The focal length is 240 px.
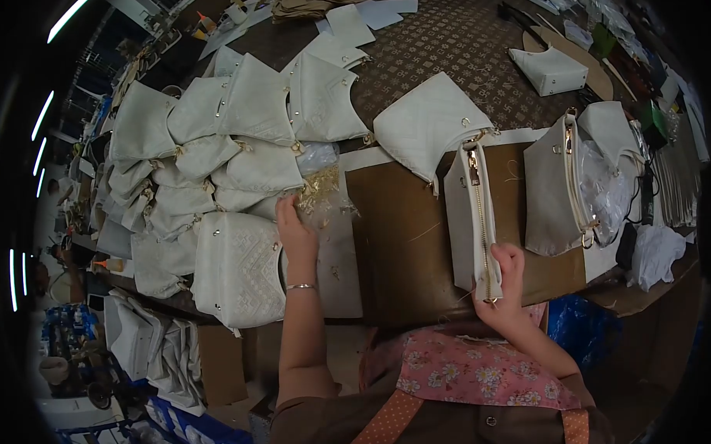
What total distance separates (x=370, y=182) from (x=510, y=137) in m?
0.32

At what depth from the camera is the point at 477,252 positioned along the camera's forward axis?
271mm

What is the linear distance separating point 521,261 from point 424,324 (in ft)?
0.69

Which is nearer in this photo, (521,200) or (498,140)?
(521,200)

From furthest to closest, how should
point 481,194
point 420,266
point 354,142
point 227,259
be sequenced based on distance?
point 354,142, point 420,266, point 227,259, point 481,194

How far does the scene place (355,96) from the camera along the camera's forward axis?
0.53 meters

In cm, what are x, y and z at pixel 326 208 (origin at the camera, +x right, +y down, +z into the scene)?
(-5.9, -2.8, 48.0)

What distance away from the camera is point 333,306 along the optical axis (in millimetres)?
440

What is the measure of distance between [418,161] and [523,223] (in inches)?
9.15

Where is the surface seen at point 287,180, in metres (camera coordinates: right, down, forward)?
(-0.133, -0.083, 0.453)

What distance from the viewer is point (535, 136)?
1.231 feet

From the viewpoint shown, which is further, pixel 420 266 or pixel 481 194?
pixel 420 266

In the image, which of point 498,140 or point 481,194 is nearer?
point 481,194

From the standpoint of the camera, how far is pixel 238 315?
344mm

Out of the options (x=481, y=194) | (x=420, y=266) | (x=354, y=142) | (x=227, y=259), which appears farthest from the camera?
(x=354, y=142)

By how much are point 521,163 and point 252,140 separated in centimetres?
53.0

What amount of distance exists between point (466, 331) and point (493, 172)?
30.2cm

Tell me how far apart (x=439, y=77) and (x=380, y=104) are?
15.7 centimetres

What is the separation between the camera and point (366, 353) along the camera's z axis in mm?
448

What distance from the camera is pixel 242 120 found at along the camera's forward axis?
1.113ft

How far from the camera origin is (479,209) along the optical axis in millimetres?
288

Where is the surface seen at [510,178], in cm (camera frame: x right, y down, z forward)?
(30.1, -8.4, 38.7)

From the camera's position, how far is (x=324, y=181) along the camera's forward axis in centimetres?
48.9
